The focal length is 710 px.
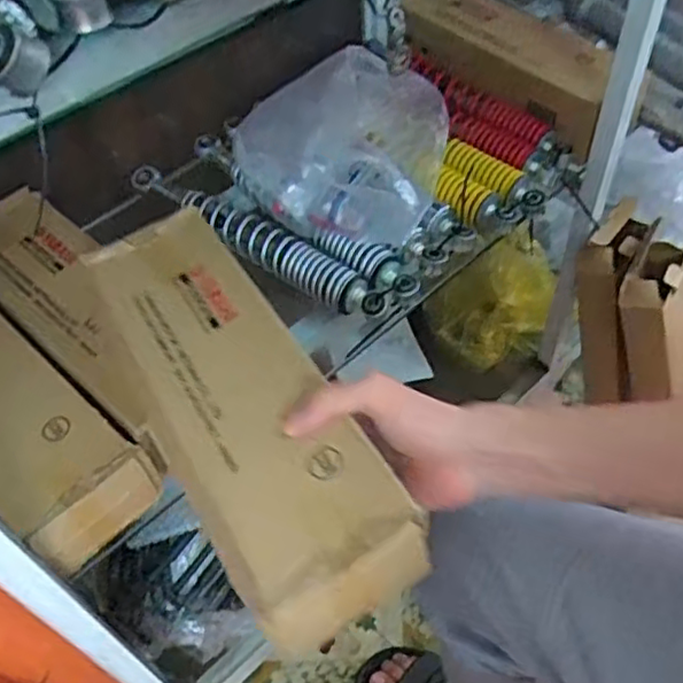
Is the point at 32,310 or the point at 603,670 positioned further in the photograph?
the point at 32,310

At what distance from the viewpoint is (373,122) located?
0.756 meters

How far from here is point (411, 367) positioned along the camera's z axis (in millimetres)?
1060

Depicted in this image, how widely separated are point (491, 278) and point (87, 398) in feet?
2.337

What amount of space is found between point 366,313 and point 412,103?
0.225 m

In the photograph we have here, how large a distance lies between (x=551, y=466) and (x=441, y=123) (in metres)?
0.438

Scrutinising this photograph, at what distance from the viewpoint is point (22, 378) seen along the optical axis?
1.921 feet

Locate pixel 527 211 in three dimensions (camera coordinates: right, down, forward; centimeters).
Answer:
(19.6, -13.6, 74.8)

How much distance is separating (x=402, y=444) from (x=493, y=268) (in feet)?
2.390

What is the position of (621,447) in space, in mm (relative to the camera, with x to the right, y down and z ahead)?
(166, 62, 416)

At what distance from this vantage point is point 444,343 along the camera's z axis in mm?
1079

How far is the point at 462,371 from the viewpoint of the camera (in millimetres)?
1080

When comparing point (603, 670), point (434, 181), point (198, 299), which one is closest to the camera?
point (603, 670)

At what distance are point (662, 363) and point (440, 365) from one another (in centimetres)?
33.4

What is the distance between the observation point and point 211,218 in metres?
0.762

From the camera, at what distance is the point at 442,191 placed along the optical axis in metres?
0.772

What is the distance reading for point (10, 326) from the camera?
624 mm

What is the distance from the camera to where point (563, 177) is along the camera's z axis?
0.802 metres

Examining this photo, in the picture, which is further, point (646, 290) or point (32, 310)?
point (646, 290)

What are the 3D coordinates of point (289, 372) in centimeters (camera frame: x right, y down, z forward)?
(-3.4, 2.1, 46.9)

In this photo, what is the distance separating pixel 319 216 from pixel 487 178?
0.184 metres

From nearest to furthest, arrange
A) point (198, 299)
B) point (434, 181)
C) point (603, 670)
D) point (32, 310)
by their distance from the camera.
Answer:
1. point (603, 670)
2. point (198, 299)
3. point (32, 310)
4. point (434, 181)

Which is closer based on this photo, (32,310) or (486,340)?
(32,310)
